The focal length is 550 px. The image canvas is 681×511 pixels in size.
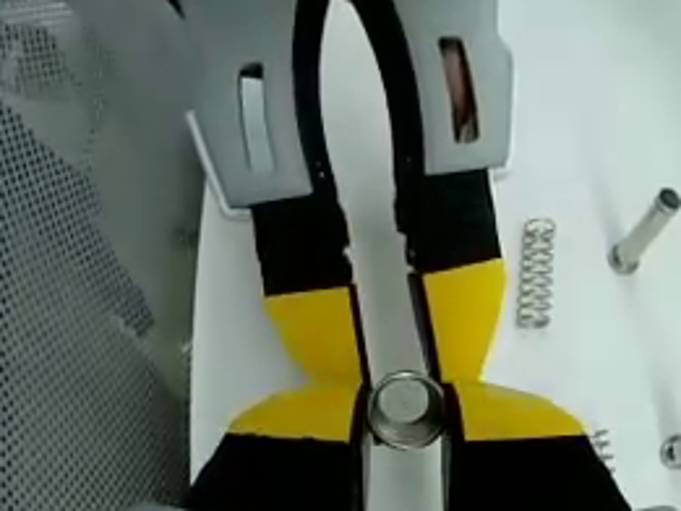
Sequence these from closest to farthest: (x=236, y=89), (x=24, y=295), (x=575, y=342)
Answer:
(x=236, y=89) < (x=24, y=295) < (x=575, y=342)

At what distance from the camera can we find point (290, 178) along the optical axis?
12.9 centimetres

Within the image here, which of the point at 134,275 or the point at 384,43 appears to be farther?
the point at 134,275

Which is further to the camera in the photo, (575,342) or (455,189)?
(575,342)

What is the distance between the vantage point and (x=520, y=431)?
90 millimetres

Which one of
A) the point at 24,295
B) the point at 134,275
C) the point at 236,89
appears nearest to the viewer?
the point at 236,89

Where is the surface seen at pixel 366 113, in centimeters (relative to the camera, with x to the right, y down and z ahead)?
(1.4, -7.9, 30.1)

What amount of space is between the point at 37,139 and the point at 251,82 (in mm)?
147

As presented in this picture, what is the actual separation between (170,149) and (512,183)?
19.3 cm

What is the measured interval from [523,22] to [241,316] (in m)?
0.260

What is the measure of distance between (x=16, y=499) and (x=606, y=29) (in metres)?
0.425

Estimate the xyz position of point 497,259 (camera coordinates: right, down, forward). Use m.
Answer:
(0.038, 0.002, 0.132)

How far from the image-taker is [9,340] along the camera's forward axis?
18.9 cm

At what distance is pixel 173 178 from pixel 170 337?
0.091 metres

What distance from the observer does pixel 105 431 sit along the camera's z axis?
23.0 centimetres

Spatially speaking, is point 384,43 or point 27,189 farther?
point 27,189

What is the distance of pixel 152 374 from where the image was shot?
0.885 ft

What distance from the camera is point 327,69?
321 mm

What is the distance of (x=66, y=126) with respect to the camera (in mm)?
236

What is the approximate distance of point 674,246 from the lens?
9.84 inches

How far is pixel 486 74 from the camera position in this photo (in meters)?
0.125

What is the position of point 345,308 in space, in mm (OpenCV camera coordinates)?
(1, 13, 134)

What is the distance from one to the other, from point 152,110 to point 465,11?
0.728ft
